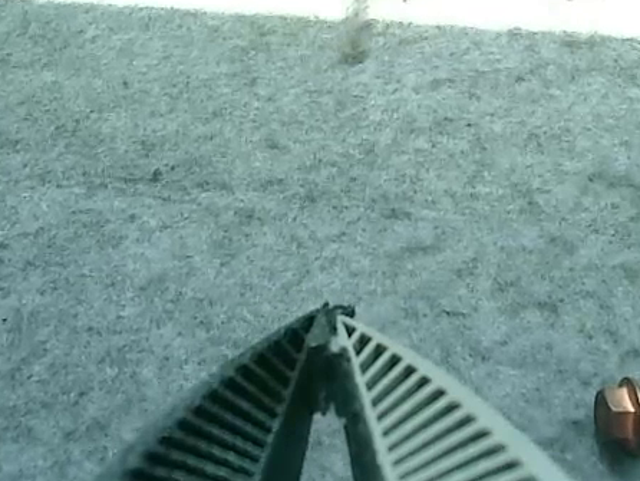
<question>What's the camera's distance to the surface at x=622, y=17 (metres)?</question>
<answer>Around 0.255 metres.</answer>
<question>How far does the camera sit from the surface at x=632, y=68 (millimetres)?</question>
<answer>Around 241 millimetres.</answer>
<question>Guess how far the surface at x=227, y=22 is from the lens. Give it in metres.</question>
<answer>Around 0.292 metres.</answer>
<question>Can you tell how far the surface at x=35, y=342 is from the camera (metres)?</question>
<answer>Around 0.227 metres.</answer>
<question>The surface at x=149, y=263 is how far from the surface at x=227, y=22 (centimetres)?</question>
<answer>Around 12.2 centimetres.</answer>
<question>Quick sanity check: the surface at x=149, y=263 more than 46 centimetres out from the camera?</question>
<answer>No.</answer>
